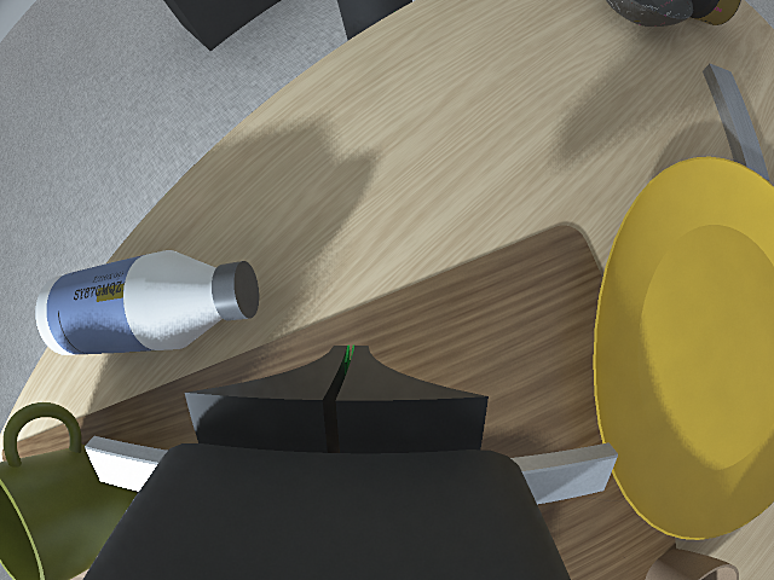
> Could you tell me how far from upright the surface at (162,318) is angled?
50°
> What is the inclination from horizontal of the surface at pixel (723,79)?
1°
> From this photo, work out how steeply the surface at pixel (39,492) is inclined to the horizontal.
90°
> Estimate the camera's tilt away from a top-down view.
10°
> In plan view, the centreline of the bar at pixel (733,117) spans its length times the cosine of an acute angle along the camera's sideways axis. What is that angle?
88°
